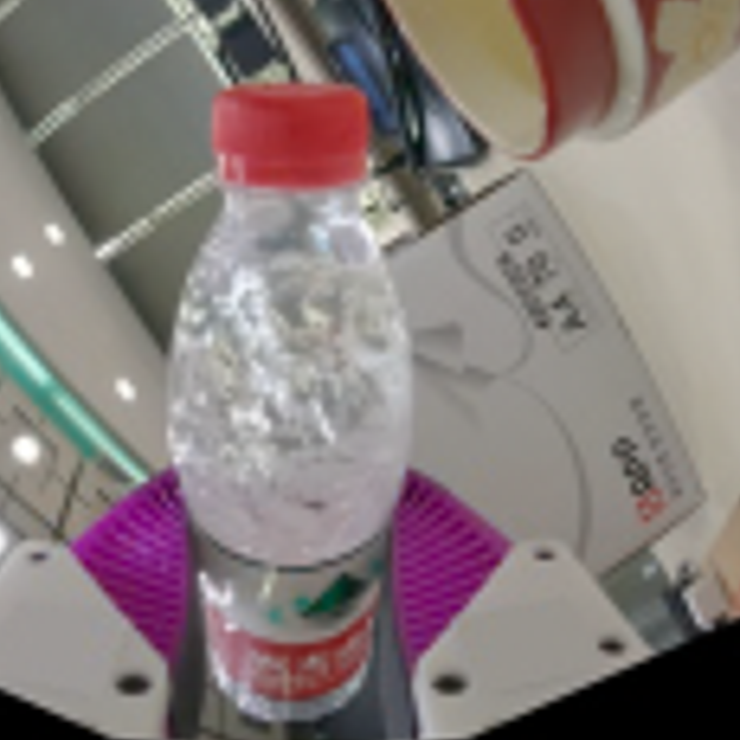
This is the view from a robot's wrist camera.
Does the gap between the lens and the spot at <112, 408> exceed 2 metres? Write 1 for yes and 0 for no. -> 1
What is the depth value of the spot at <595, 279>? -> Roughly 39.0 centimetres from the viewpoint.
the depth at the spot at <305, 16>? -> It's roughly 131.6 centimetres from the lens.
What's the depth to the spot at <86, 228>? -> The depth is 474.9 centimetres.
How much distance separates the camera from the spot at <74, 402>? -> It's roughly 338.4 centimetres from the lens.
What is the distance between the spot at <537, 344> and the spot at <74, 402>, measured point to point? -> Approximately 364.1 centimetres.
